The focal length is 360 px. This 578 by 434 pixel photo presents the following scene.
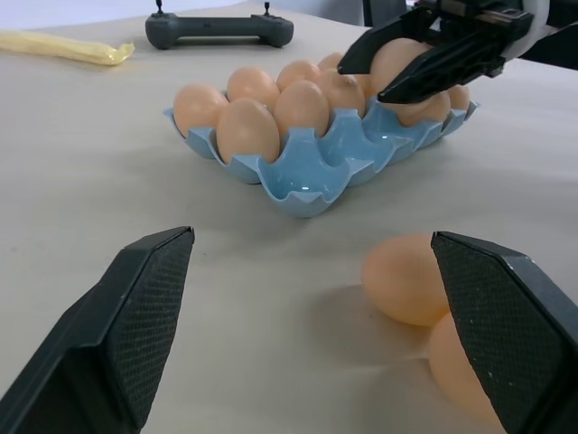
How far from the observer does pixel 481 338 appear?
0.078m

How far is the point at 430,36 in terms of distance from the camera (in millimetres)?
251

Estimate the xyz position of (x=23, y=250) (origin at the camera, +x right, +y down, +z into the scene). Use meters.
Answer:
(-0.136, 0.016, 0.179)

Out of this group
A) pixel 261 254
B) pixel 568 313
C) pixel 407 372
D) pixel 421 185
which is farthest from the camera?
pixel 421 185

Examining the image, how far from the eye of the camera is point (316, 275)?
178 mm

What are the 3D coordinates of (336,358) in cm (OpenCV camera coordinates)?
(1.9, 5.5, 14.0)

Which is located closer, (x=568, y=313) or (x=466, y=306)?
(x=568, y=313)

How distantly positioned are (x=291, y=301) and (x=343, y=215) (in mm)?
81

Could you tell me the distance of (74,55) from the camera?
0.450 m

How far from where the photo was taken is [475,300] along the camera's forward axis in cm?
8.0

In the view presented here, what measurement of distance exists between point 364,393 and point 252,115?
15.7cm

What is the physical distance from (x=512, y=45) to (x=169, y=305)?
240 mm

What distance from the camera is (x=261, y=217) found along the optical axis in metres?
0.217

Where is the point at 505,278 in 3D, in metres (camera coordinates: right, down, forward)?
(0.043, 0.012, 0.070)

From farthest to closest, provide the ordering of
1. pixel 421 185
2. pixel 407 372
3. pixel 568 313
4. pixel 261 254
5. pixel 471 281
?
pixel 421 185 > pixel 261 254 > pixel 407 372 > pixel 471 281 > pixel 568 313

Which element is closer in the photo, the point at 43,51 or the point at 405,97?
the point at 405,97

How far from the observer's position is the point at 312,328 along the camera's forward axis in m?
0.150

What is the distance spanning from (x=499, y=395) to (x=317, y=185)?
0.153 metres

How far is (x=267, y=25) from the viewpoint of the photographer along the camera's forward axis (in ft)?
1.758

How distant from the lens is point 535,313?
62mm

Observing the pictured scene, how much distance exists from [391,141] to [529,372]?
196 millimetres

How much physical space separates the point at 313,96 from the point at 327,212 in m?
0.074
